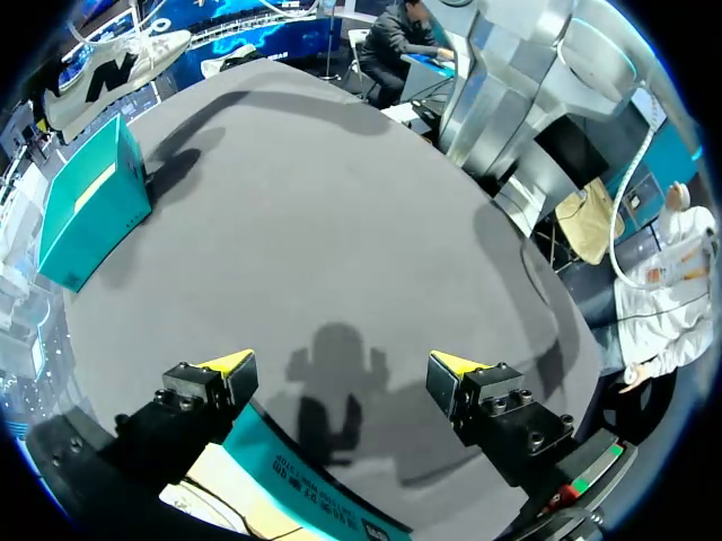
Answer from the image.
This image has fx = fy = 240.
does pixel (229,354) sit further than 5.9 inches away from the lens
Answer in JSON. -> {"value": true}
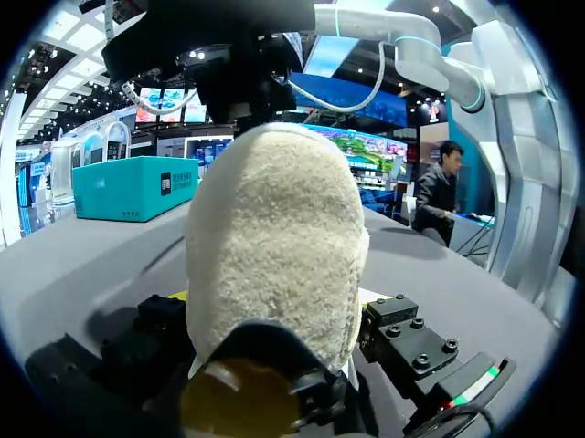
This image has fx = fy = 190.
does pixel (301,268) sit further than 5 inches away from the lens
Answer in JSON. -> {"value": false}
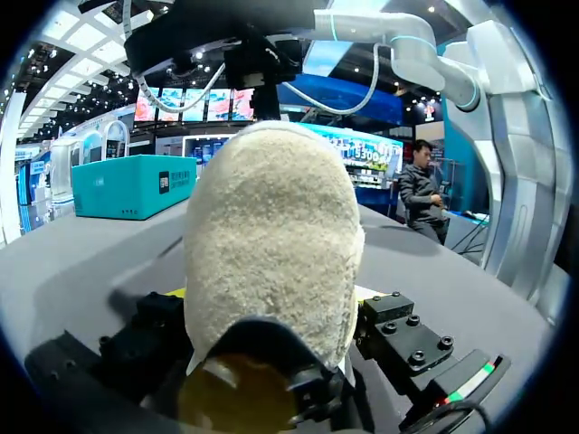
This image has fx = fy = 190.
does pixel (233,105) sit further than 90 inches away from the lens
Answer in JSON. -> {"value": true}
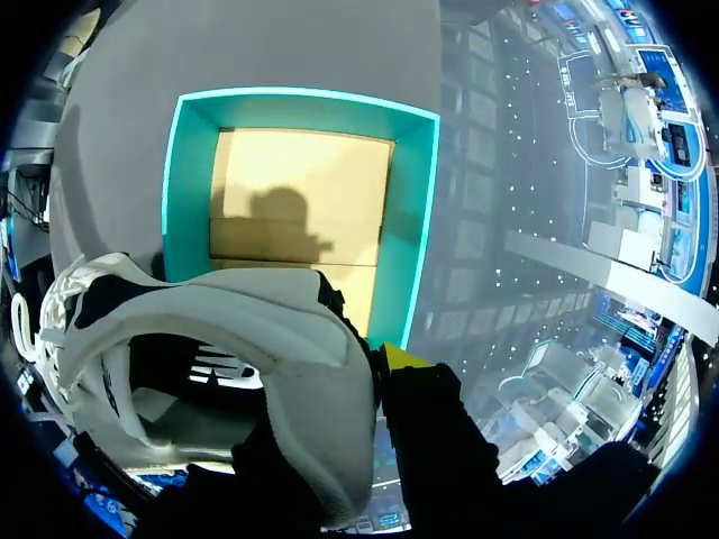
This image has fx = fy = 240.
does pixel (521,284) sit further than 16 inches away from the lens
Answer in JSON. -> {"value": true}
